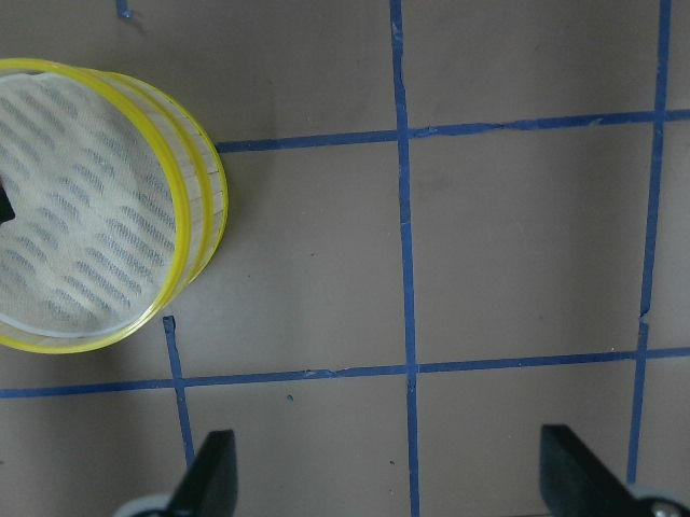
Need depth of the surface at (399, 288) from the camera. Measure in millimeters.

~504 millimeters

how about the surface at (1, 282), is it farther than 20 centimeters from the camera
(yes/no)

Yes

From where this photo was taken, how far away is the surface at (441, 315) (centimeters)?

~51.0 centimeters

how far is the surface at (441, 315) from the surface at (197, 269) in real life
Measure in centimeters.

~24.2 centimeters

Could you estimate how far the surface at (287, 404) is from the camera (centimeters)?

~53.6 centimeters

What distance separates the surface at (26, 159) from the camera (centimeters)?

~39.2 centimeters

